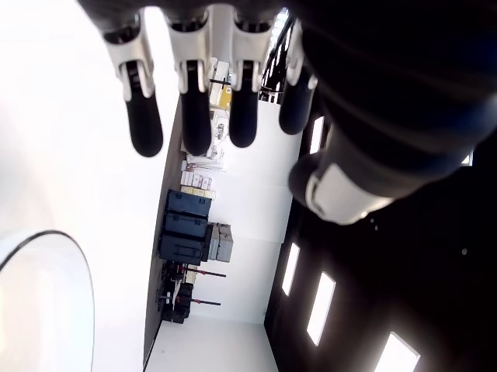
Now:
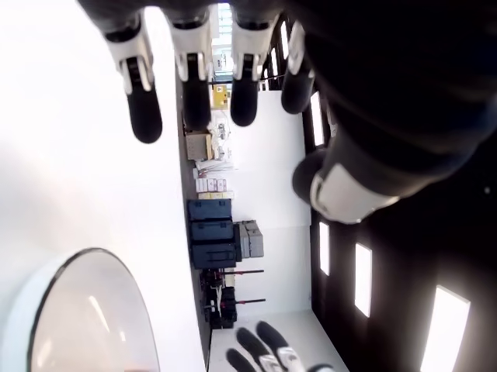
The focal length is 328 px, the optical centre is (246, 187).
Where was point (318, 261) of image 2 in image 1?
[281, 280]
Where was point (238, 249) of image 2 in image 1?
[205, 249]
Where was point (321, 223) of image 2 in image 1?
[293, 244]
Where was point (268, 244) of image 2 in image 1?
[236, 251]
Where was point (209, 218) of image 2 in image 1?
[185, 213]
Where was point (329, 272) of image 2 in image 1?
[289, 293]
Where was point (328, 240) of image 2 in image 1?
[296, 262]
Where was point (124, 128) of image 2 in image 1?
[116, 116]
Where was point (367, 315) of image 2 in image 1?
[316, 344]
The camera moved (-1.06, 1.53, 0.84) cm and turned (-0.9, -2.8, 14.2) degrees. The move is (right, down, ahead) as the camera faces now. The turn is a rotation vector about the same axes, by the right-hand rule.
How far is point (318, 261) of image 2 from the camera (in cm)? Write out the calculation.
Match in image 1: (281, 280)
Lens distortion: small
Without the rotation = (281, 280) rotated by (0.9, 2.8, -14.2) degrees = (318, 262)
Shift in y = 262 − 261 = 1 px, too small to triangulate
Depth by eye ≈ 448.7 cm
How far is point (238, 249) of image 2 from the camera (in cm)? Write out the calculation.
Match in image 1: (205, 249)
Lens distortion: small
Without the rotation = (205, 249) rotated by (0.9, 2.8, -14.2) degrees = (237, 250)
Shift in x = 237 − 238 = -1 px, too small to triangulate
Depth by eye ≈ 396.7 cm
